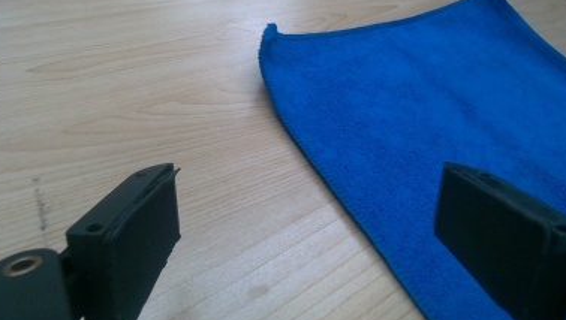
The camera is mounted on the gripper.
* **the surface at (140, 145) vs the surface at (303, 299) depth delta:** 29 millimeters
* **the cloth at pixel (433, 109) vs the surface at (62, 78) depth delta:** 53 millimeters
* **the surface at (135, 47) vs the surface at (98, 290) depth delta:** 158 millimeters
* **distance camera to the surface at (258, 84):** 225 millimeters
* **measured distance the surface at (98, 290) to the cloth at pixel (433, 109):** 243 millimeters
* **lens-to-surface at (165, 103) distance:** 197 millimeters
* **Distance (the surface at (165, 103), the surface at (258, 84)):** 64 millimeters
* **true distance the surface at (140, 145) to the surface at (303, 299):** 117 millimeters
